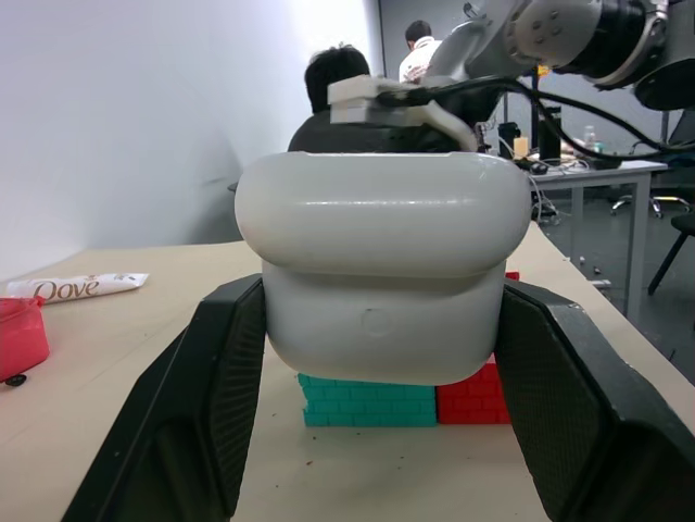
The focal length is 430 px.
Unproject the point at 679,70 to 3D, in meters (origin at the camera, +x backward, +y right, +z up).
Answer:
(-0.278, 0.222, 0.127)

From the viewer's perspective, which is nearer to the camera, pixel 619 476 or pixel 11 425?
pixel 619 476

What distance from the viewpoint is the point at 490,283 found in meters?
0.083

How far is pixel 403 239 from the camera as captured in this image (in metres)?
0.075

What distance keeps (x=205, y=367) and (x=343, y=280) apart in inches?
1.25

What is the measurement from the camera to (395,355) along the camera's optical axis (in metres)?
0.086

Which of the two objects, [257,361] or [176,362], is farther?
[257,361]

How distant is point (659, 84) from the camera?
28.9 centimetres

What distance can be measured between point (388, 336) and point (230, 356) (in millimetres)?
31

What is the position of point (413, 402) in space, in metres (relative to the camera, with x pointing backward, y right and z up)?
(-0.241, 0.038, -0.081)

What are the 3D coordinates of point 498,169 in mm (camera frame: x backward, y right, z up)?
(-77, 28, 17)

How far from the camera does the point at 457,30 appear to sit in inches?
12.15

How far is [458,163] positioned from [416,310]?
0.029 meters

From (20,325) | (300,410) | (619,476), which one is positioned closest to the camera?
(619,476)

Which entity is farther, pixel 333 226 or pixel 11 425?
pixel 11 425

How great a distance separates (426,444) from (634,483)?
0.189 meters

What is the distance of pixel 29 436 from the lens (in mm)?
292

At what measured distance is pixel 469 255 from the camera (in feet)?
0.245

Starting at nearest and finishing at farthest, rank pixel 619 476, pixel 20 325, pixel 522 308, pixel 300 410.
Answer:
pixel 619 476 → pixel 522 308 → pixel 300 410 → pixel 20 325

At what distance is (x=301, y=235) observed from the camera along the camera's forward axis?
0.255 feet

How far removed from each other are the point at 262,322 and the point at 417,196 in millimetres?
42

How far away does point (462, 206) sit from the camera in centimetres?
7.3

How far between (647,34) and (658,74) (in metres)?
0.028
